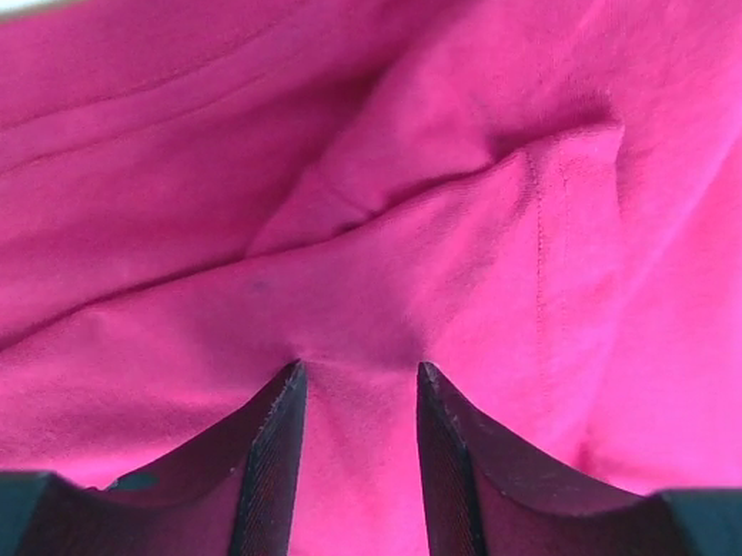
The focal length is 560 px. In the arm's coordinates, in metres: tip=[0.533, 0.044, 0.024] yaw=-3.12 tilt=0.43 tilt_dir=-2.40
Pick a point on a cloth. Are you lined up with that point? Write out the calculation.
Cloth: at (368, 167)
Going straight down, the gripper lands at: (358, 374)
Offset right in the image ≈ 0.003 m
Offset up in the image ≈ 0.056 m
Image right, in the arm's axes = (cos(yaw), sin(yaw)) = (cos(-3.12), sin(-3.12)) = (-1.000, -0.022)
Image up, in the arm's axes = (-sin(yaw), cos(yaw)) = (0.022, -1.000)
Move = offset right × image right + offset up × image up = 0.003 × (-1.000, -0.022) + 0.056 × (0.022, -1.000) = (-0.002, -0.056) m
Goal = tip + move = (0.533, 0.044) + (-0.002, -0.056) = (0.531, -0.012) m
Distance to move = √((-0.002)² + (-0.056)²) = 0.056 m
Lined up (within 0.02 m)? 0.056 ≥ 0.02, so no
